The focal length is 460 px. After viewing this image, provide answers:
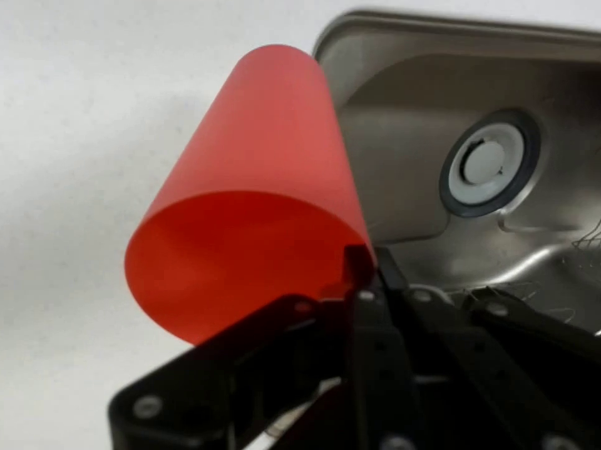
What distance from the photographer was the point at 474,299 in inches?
28.99

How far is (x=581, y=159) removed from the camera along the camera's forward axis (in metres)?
0.800

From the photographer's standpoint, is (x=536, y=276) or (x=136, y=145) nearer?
(x=136, y=145)

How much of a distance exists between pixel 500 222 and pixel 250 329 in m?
0.794

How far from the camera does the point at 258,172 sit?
14.7cm

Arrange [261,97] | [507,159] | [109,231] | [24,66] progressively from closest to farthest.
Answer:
[261,97] < [24,66] < [109,231] < [507,159]

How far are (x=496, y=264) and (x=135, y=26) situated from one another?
75.6 centimetres

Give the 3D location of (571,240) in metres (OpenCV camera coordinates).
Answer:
(0.492, 0.029, 0.853)

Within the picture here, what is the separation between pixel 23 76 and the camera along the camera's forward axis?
283 millimetres

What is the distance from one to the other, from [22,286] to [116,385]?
13.7 cm

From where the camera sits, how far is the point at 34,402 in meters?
0.404

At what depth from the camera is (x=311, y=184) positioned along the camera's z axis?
151mm

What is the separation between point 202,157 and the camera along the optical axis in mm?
162

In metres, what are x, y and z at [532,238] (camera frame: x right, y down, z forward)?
(0.422, 0.025, 0.851)

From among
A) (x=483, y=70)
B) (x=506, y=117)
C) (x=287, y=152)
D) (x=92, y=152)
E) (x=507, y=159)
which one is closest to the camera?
(x=287, y=152)

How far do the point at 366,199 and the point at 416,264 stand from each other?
0.600ft

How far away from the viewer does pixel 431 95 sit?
622 mm

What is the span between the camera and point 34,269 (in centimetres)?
34.5

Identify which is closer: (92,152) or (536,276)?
(92,152)

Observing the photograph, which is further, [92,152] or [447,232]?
[447,232]

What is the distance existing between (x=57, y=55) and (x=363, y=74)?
0.229 metres

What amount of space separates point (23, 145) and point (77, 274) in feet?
0.357

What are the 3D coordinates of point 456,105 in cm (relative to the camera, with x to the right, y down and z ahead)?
(21.7, -16.7, 64.8)
